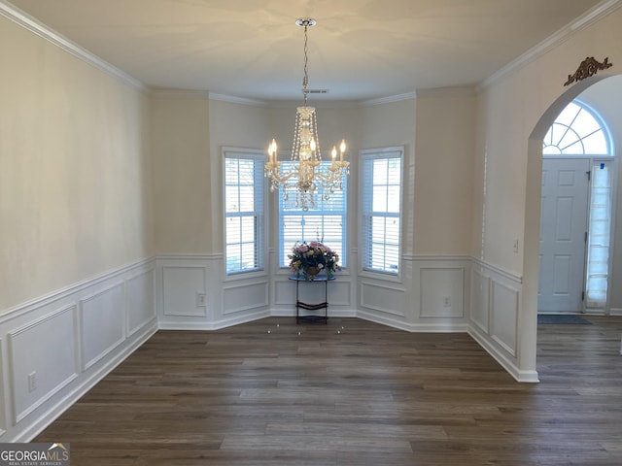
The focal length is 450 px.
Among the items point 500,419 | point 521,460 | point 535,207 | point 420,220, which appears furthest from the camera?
point 420,220

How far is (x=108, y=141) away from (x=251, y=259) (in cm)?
235

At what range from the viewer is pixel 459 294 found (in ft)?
17.6

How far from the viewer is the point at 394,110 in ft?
17.9

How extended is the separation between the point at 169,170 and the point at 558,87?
13.2ft

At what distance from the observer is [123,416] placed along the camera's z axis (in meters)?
3.31

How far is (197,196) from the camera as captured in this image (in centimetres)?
530

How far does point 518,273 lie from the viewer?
402cm

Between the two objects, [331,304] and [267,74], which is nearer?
[267,74]

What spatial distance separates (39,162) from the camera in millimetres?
3086

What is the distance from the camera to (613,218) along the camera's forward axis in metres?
5.97

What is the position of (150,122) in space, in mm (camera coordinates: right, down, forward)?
(-1855, -1272, 5188)

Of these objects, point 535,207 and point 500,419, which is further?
point 535,207

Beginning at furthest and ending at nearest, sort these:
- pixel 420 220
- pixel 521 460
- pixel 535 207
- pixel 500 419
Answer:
pixel 420 220
pixel 535 207
pixel 500 419
pixel 521 460

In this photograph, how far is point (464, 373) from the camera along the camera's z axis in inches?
162

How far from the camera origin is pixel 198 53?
12.3 feet

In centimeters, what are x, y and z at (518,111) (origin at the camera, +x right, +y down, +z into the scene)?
(186, -110, 404)

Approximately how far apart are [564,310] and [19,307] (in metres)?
6.26

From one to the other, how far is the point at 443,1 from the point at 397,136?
8.99ft

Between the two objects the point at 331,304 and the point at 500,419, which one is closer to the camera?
the point at 500,419

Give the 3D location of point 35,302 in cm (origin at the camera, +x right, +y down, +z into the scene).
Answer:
(-186, 47, 304)

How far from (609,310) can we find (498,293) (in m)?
2.71

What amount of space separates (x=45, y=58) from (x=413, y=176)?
12.4ft
